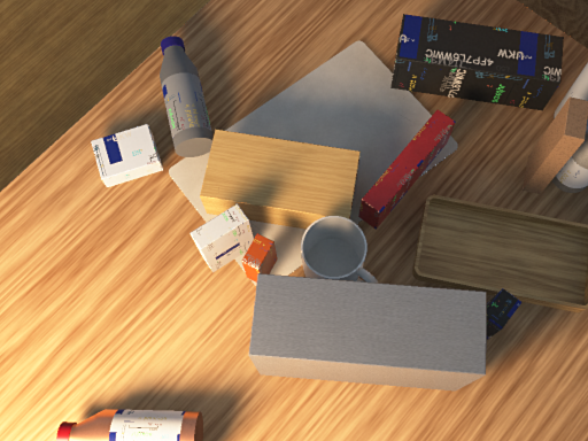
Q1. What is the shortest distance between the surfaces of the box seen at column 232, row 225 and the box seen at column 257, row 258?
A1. Approx. 1.1 cm

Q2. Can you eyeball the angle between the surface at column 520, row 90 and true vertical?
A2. Approx. 0°

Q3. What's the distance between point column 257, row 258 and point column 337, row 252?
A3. Approx. 11.4 cm

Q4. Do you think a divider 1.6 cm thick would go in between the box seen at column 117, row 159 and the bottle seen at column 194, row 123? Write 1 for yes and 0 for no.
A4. 1

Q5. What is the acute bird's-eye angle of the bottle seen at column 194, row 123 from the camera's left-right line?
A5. Approx. 76°

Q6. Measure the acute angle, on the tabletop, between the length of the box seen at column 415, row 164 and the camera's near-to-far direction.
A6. Approx. 44°

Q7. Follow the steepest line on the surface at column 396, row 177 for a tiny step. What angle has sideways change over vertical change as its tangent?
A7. Approx. 90°

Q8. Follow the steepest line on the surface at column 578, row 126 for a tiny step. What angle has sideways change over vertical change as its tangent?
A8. Approx. 90°

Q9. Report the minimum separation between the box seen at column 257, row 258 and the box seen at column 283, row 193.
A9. Approx. 3.8 cm

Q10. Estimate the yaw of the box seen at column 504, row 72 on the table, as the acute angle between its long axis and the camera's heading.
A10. Approx. 75°

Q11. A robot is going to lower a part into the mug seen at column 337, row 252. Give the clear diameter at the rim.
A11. Approx. 6.9 cm

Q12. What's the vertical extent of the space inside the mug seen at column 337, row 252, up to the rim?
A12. Approx. 7.0 cm

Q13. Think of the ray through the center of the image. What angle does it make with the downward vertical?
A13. Approx. 20°

